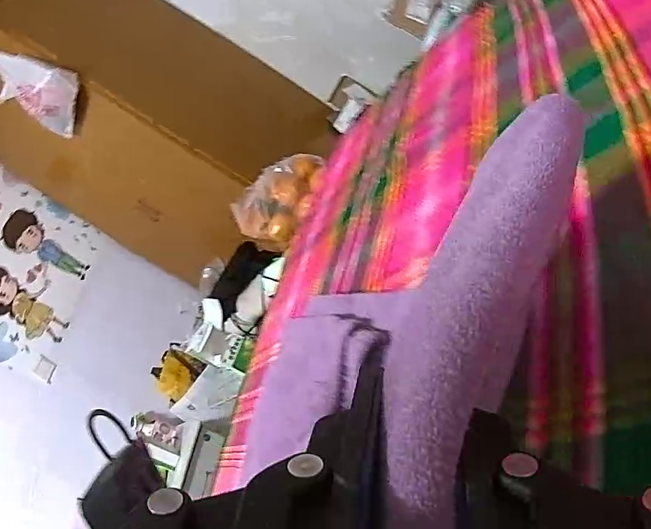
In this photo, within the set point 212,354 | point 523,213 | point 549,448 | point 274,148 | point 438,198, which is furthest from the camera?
point 274,148

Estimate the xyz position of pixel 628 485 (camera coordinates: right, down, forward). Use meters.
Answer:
(0.108, 0.085, 0.129)

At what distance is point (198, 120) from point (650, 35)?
1.372 m

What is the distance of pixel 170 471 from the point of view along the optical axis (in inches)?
52.51

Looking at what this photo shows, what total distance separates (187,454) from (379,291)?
1193 mm

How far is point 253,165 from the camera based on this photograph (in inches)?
57.34

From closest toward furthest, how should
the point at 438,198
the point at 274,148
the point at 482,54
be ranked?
1. the point at 438,198
2. the point at 482,54
3. the point at 274,148

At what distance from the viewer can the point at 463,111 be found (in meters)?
0.438

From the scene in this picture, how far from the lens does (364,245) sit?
49.1 centimetres

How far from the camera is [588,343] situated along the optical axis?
18.1cm

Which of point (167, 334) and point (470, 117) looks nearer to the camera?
point (470, 117)

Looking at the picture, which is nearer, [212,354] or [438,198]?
[438,198]

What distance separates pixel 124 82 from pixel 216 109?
0.335m

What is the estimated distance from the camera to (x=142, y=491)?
20.3 cm

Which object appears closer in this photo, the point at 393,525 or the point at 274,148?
the point at 393,525

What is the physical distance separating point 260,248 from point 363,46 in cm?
82.0

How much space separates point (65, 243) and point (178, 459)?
3.546 ft

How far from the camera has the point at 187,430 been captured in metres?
1.427

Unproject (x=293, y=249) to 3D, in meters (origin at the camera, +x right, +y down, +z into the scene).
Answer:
(-0.053, -0.024, 0.755)

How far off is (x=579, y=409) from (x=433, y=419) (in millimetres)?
125

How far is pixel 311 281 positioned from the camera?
58.6 cm

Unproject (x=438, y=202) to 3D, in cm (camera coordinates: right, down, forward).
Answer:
(9.7, -5.4, 38.4)

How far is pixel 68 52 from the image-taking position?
121.1 cm
